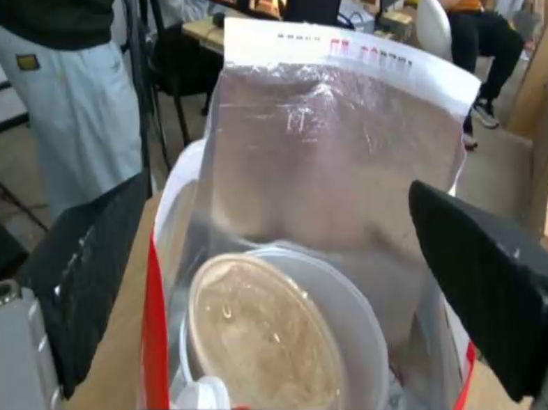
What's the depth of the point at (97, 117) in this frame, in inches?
The camera is 35.3 in from the point at (97, 117).
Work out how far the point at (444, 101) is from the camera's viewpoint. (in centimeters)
Approximately 33.5 cm.
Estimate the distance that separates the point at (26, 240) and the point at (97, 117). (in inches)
Just about 44.1 in.
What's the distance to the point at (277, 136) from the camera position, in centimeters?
I'd say 41.8 cm.
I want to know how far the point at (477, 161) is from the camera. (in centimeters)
About 252.6 cm.
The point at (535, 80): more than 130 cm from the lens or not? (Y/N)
Y
